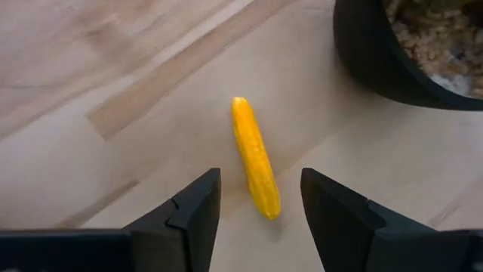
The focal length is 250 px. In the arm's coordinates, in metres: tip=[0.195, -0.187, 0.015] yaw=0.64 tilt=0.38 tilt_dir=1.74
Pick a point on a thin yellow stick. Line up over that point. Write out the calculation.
Thin yellow stick: pixel (255, 157)
Where the gripper would land: (256, 174)
Offset right in the picture ~ 0.000 m
Offset up in the picture ~ 0.009 m
Picture right, in the arm's axes = (cos(yaw), sin(yaw)) = (cos(0.64), sin(0.64)) = (0.802, 0.597)
Picture up, in the arm's axes = (-sin(yaw), cos(yaw)) = (-0.597, 0.802)
Move = offset right * picture right + offset up * picture up = 0.000 * (0.802, 0.597) + 0.009 * (-0.597, 0.802) = (-0.005, 0.007) m
Goal = tip + move = (0.195, -0.187) + (-0.005, 0.007) = (0.190, -0.180) m
Length of the move = sqrt((-0.005)**2 + 0.007**2) = 0.009 m
Already lined up (within 0.02 m)? 0.009 < 0.02, so yes
